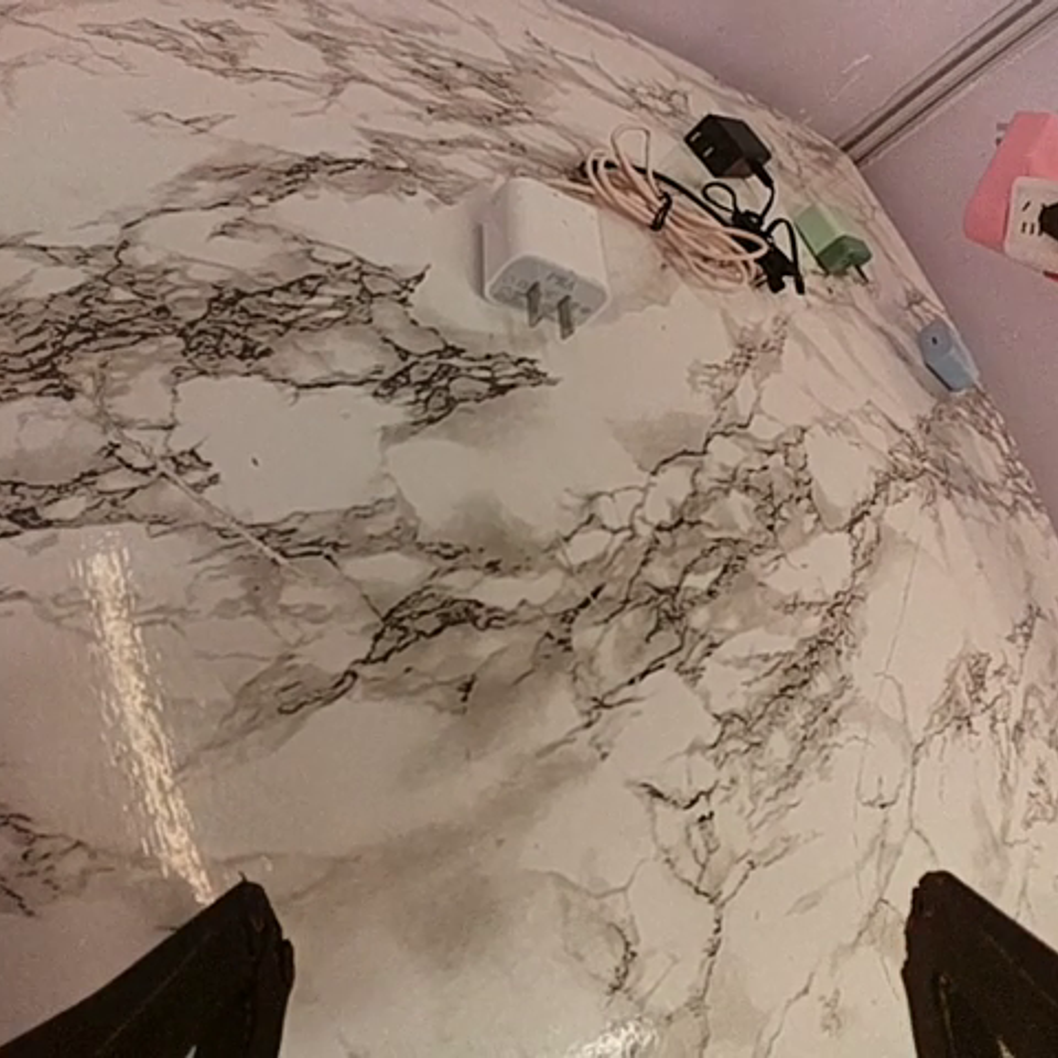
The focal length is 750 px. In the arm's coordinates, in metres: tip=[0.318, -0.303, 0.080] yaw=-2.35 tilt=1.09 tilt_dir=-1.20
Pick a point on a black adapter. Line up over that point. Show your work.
Black adapter: at (721, 142)
Spot straight below the gripper: (389, 923)
Gap right in the image ≈ 0.143 m
Gap up in the image ≈ 0.409 m
Image right, in the arm's axes = (cos(yaw), sin(yaw)) = (cos(-2.35), sin(-2.35)) = (-0.703, -0.711)
Image up, in the arm's axes = (-sin(yaw), cos(yaw)) = (0.711, -0.703)
Move = gap right * image right + gap up * image up = 0.143 * (-0.703, -0.711) + 0.409 * (0.711, -0.703) = (0.190, -0.389) m
Goal = tip + move = (0.318, -0.303) + (0.190, -0.389) = (0.508, -0.692) m
Distance to move = sqrt(0.190^2 + (-0.389)^2) = 0.433 m
Lined up already (within 0.02 m)? 0.433 >= 0.02, so no
